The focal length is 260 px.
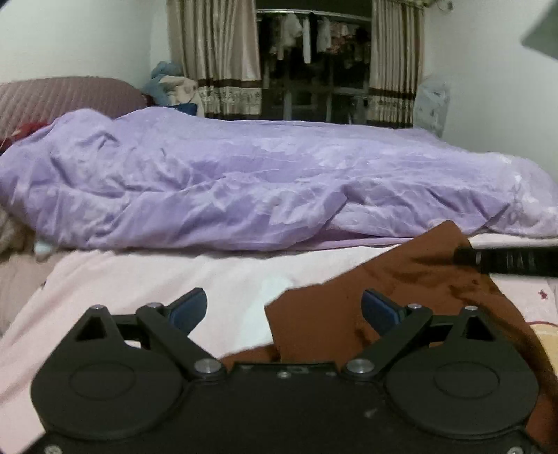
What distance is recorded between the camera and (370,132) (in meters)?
1.393

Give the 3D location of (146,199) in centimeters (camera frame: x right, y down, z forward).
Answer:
(-23.7, -4.9, 39.8)

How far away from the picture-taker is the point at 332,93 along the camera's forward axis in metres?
3.327

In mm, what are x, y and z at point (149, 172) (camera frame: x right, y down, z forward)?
(-305, -125, 517)

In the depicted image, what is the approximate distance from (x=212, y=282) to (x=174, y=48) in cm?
260.3

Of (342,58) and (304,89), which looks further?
(304,89)

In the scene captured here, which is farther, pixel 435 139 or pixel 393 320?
pixel 435 139

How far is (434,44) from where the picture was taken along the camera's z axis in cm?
186.6

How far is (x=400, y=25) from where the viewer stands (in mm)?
1779

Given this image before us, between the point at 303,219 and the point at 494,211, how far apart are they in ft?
1.407

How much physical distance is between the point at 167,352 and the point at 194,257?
0.319 m

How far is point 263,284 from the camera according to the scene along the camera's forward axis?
1.078ft

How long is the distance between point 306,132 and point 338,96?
2611 millimetres

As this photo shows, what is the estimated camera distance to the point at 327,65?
2.801 m

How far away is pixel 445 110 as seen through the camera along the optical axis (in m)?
1.962

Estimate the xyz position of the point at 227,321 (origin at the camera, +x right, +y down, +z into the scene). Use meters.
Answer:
(-0.065, 0.103, 0.272)

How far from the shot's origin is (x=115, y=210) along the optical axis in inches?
15.93

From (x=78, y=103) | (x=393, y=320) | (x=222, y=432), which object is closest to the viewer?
(x=222, y=432)

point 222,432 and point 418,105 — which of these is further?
point 418,105

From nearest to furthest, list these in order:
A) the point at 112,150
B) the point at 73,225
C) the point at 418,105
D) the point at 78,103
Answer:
the point at 73,225 → the point at 112,150 → the point at 78,103 → the point at 418,105

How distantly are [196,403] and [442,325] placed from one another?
3.36 inches

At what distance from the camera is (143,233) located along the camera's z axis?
36.7cm

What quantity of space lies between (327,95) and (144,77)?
247.8 cm
